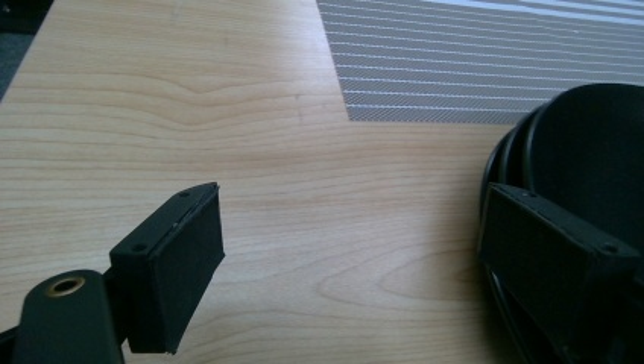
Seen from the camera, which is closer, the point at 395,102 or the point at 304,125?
the point at 304,125

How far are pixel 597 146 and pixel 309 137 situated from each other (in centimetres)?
15.2

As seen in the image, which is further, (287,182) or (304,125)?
(304,125)

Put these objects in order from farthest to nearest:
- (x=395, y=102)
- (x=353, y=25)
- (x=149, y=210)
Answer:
(x=353, y=25) → (x=395, y=102) → (x=149, y=210)

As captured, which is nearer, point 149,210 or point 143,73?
point 149,210

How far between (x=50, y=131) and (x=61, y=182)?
0.104ft

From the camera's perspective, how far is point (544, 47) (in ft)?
0.982

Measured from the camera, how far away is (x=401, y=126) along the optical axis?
204 millimetres

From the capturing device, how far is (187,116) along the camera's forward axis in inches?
6.96

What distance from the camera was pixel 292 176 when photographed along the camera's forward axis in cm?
16.8

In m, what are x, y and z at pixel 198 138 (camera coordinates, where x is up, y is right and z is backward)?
(0.023, -0.064, -0.170)

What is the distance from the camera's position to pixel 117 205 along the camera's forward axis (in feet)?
0.469

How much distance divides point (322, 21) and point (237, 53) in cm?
7.8

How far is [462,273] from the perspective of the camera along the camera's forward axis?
0.515 ft

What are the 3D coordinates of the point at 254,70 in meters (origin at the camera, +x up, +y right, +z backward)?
(0.070, -0.043, -0.207)

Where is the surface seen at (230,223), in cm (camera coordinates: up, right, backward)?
(-1.9, -4.1, -14.9)

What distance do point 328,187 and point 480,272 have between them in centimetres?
8.5

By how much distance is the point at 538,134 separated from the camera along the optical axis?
152mm

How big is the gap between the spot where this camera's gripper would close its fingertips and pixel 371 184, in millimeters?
64

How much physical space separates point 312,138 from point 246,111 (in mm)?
40

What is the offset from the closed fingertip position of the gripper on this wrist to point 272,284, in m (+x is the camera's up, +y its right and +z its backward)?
(-0.035, -0.030, -0.024)

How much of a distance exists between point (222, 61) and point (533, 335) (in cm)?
20.8

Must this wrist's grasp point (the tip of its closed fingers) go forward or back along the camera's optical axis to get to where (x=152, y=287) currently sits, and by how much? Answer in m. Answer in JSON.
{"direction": "back", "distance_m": 0.050}

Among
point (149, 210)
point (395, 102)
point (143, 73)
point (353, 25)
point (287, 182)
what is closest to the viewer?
point (149, 210)

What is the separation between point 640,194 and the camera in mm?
172

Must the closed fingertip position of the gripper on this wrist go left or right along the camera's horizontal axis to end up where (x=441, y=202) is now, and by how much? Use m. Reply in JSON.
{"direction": "right", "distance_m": 0.055}

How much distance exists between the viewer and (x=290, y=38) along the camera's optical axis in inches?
9.10
